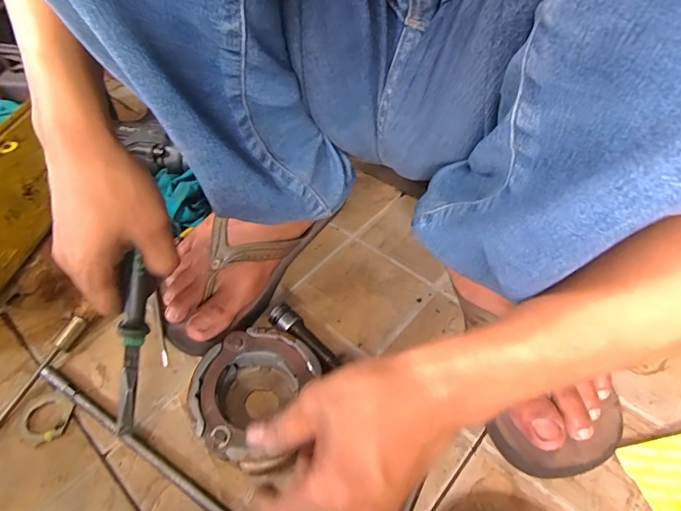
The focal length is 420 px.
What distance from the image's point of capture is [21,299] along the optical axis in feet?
1.27

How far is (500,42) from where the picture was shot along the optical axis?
0.20 m

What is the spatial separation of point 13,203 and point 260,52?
333 millimetres

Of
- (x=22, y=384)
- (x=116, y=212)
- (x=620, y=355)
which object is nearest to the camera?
(x=620, y=355)

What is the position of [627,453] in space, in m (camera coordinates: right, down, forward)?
(0.204, 0.142, 0.325)

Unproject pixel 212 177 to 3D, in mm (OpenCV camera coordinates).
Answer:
(-81, -49, 258)

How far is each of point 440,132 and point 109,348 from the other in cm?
33.3

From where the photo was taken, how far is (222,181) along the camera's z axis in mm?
262

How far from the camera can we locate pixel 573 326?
22.0 cm

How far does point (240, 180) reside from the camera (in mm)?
270

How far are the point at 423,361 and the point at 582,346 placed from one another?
76 mm

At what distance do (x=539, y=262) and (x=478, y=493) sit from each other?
19.5cm

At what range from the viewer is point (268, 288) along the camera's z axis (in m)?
0.40

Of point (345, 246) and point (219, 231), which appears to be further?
point (345, 246)

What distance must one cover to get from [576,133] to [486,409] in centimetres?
15.3

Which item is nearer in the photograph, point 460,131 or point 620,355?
point 620,355

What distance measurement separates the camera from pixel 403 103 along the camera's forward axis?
0.31m

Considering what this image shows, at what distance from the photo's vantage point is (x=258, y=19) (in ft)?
0.70

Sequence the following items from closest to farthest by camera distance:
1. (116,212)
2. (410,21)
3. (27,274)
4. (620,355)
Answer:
(620,355)
(116,212)
(410,21)
(27,274)

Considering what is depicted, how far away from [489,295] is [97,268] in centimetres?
29.1

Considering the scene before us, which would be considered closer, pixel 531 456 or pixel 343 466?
pixel 343 466

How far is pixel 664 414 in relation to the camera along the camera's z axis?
13.57 inches

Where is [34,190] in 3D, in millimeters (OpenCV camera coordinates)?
(-325, -70, 416)
